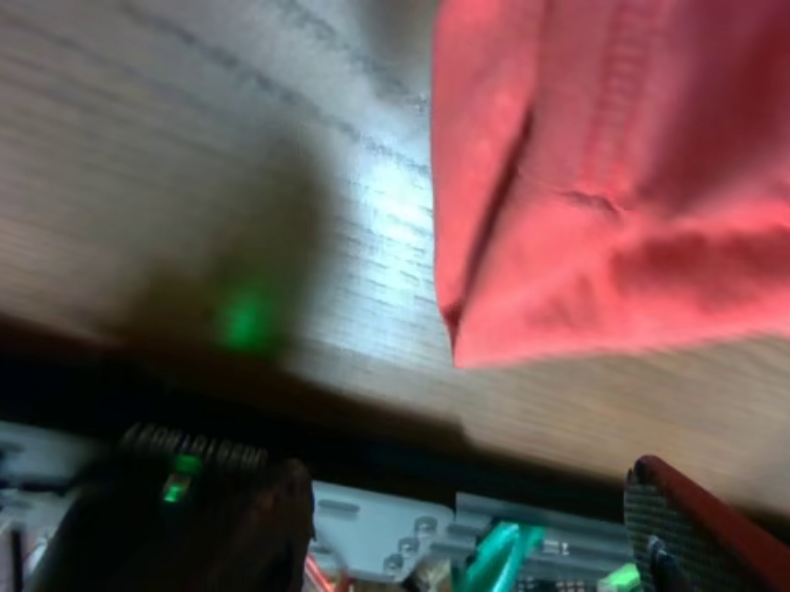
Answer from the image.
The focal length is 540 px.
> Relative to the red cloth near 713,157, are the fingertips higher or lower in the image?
The fingertips are lower in the image.
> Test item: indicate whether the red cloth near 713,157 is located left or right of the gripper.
Looks like right.
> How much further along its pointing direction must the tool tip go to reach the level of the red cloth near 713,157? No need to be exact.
Roughly 7 cm ahead of the tips.
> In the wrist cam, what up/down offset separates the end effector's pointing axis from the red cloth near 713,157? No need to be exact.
4 cm up.
